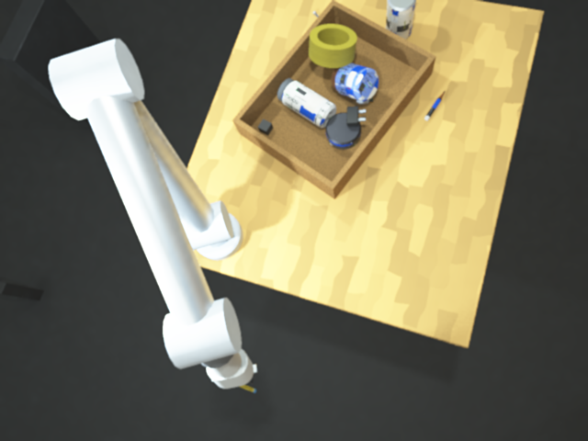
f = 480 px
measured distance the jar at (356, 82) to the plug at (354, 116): 0.076 m
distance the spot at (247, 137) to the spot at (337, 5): 0.395 m
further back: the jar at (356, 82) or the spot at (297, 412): the spot at (297, 412)
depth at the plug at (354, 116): 1.121 m
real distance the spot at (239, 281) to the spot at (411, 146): 1.077 m
